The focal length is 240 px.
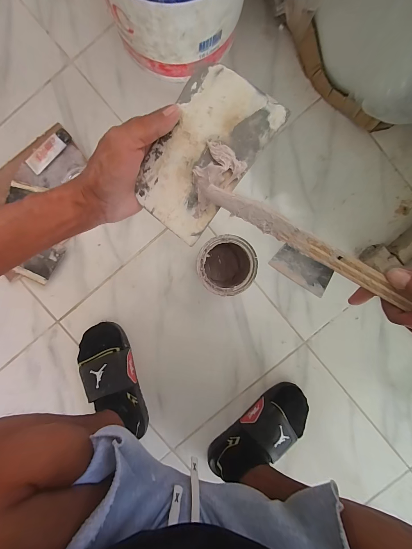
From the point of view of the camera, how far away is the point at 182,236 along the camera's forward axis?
10.01 inches

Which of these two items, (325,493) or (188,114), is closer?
(188,114)

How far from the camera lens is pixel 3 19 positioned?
48.8cm

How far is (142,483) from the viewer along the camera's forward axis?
31.4 cm

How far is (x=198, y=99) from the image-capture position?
0.725 ft

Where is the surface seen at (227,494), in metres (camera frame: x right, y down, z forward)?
(0.031, 0.338, 0.380)

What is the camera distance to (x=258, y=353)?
0.563 metres

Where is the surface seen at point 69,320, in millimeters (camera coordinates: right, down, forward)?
(-308, 103, 537)

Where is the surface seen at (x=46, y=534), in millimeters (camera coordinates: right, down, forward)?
(-116, 189, 176)

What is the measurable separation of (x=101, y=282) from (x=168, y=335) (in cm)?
19.3

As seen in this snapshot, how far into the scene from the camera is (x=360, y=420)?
0.590 meters

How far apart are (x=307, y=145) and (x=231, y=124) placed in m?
0.397

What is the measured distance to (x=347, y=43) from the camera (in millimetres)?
409

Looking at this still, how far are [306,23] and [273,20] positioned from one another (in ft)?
0.348

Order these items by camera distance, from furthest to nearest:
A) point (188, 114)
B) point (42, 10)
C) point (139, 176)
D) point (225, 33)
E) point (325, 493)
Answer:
point (42, 10)
point (225, 33)
point (325, 493)
point (139, 176)
point (188, 114)

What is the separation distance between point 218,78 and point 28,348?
624 mm

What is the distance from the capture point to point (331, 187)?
535 mm

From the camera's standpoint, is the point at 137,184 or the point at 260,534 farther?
the point at 260,534

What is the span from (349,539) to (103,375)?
42.1 cm

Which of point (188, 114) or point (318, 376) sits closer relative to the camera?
point (188, 114)

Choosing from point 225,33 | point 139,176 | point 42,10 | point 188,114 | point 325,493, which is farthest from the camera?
point 42,10

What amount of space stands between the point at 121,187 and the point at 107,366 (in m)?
0.388

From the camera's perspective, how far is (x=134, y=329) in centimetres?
54.6
